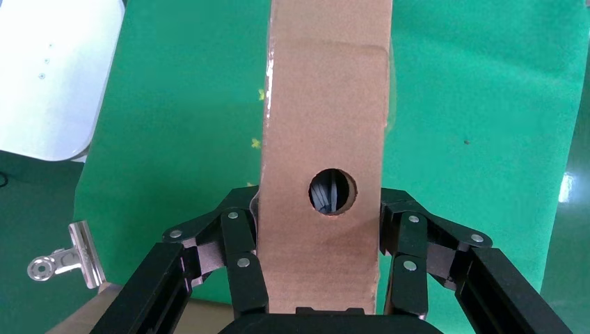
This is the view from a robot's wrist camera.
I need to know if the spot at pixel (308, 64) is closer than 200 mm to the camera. yes
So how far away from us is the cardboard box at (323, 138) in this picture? around 123 mm
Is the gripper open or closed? Open, with a box between its fingers
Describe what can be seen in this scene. A long brown cardboard box with a round hole in it sits between the two black fingers of a gripper, above a green surface. A shiny metal clip is at the lower left, and part of a white object with a rounded corner shows at the top left.
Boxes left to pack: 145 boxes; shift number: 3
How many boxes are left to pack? 145 boxes
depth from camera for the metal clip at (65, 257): around 318 mm
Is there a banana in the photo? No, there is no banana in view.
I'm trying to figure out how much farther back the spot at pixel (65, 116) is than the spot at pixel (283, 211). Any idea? around 271 mm
